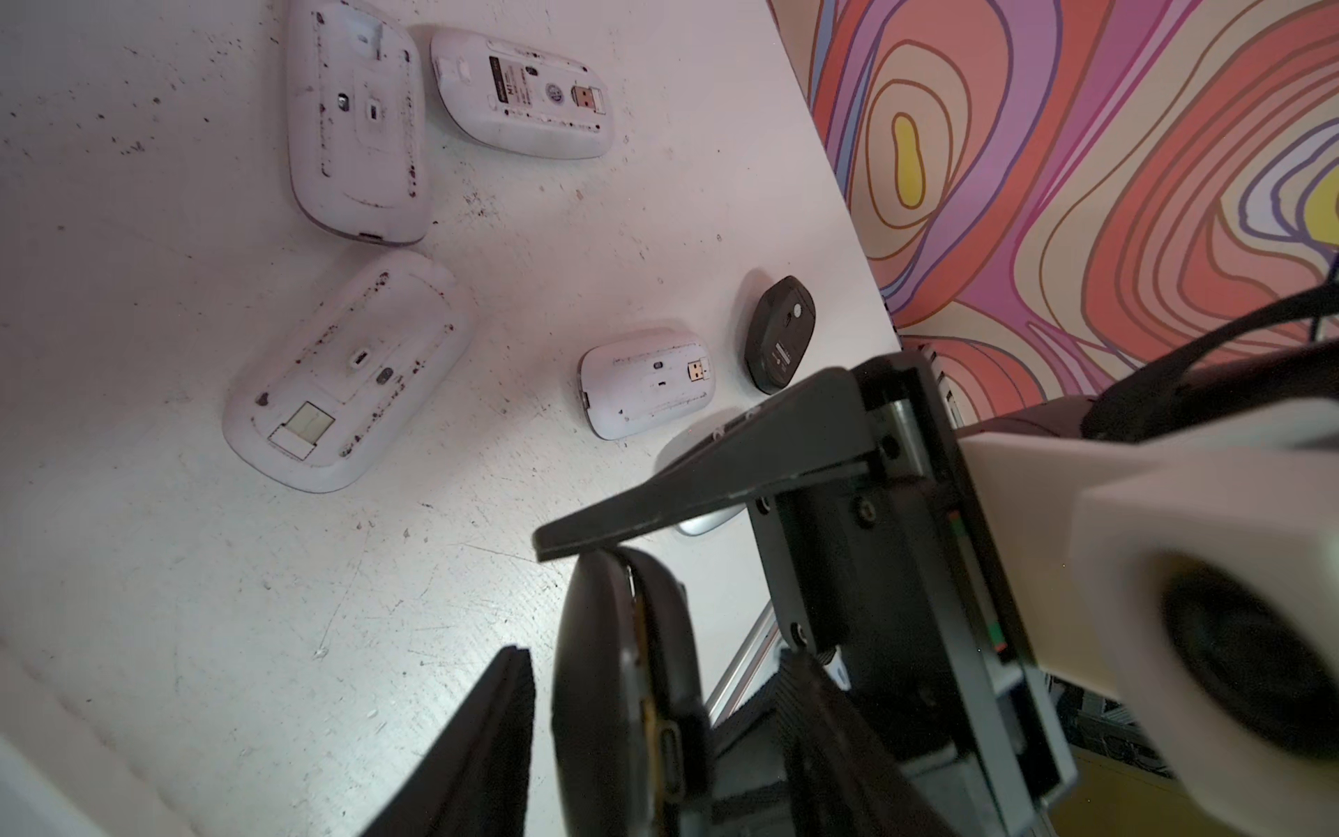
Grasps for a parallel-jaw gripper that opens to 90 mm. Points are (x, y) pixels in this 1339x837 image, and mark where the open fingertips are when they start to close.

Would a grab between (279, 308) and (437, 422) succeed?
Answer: Yes

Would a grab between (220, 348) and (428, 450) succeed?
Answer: Yes

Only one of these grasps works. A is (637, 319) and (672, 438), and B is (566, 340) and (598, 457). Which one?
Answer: A

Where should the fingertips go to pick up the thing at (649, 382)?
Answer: [[628, 324], [655, 442]]

